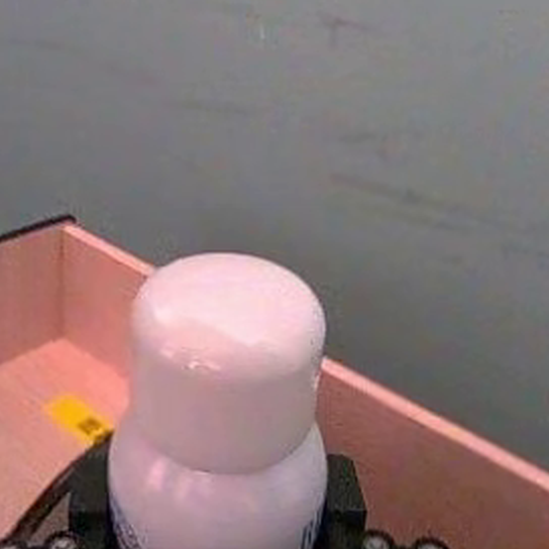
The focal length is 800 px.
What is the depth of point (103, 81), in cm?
39.8
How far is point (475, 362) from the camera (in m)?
0.306
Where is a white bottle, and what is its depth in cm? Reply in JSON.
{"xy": [214, 451], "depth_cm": 12.8}
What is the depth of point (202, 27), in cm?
34.5
